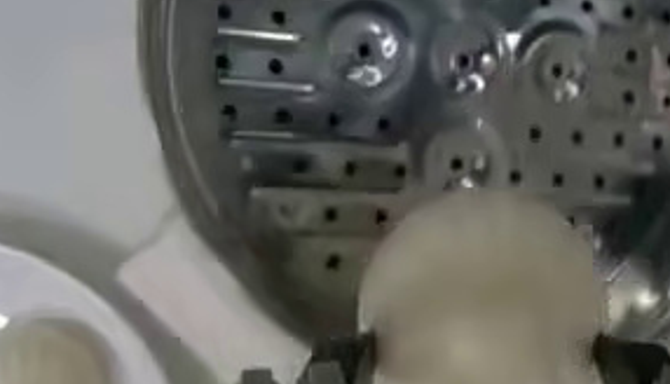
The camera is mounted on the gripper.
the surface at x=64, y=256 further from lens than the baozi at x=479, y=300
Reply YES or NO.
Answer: YES
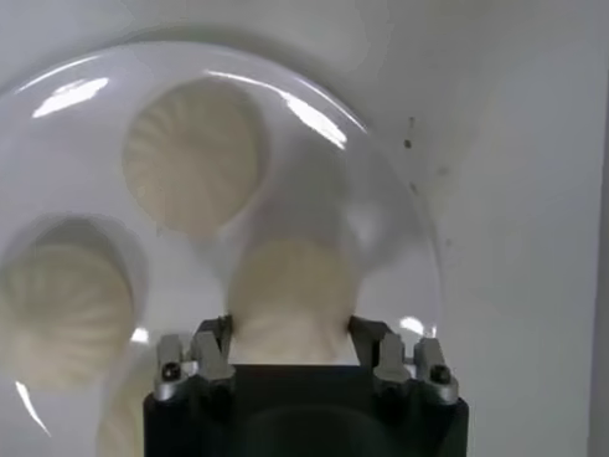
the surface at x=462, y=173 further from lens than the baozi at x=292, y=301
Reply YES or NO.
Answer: YES
